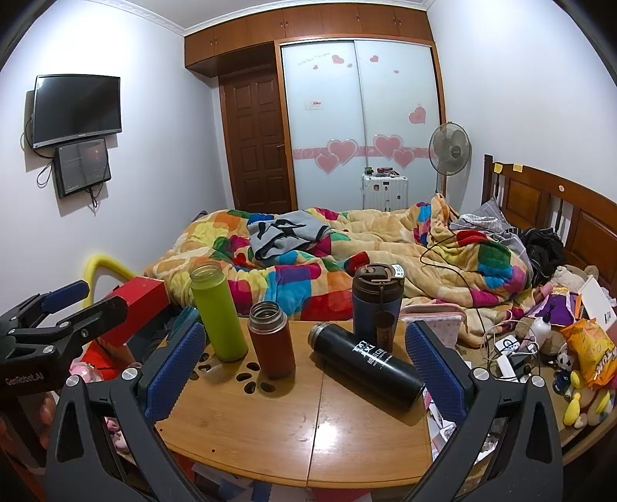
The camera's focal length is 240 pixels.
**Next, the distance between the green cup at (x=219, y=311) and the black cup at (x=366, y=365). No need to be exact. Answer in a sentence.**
Measured in 3D, the distance from the green cup at (x=219, y=311) to the black cup at (x=366, y=365) is 9 in.

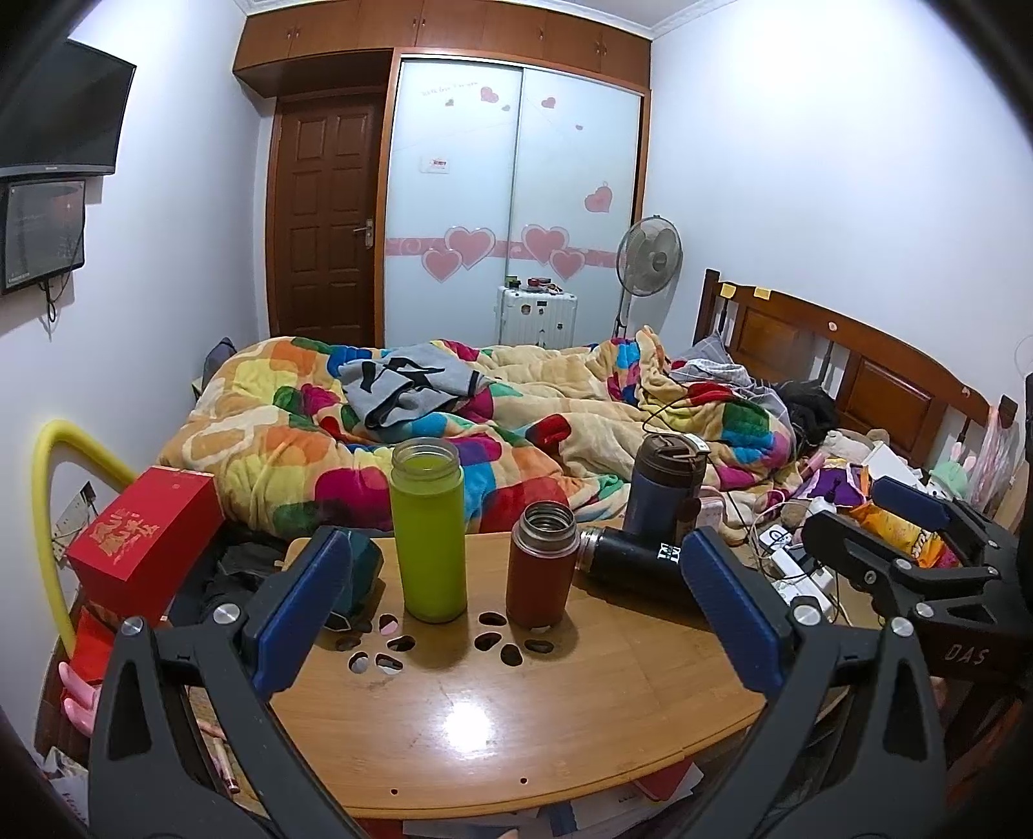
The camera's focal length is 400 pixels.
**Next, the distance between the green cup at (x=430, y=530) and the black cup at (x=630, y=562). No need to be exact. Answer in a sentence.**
Measured in 3D, the distance from the green cup at (x=430, y=530) to the black cup at (x=630, y=562) is 8 in.

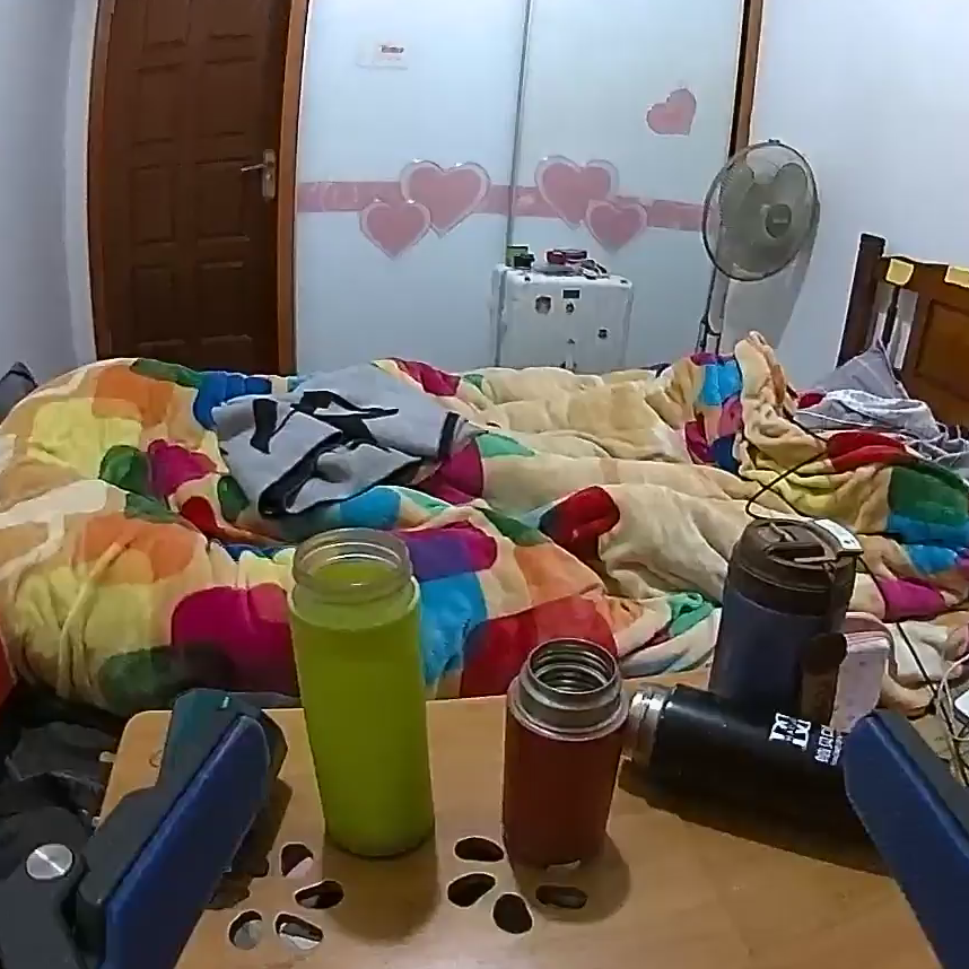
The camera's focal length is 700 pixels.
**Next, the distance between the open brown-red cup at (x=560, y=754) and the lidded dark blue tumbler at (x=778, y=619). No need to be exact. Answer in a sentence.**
Measured in 3D, the distance from the open brown-red cup at (x=560, y=754) to the lidded dark blue tumbler at (x=778, y=619) is 6 in.

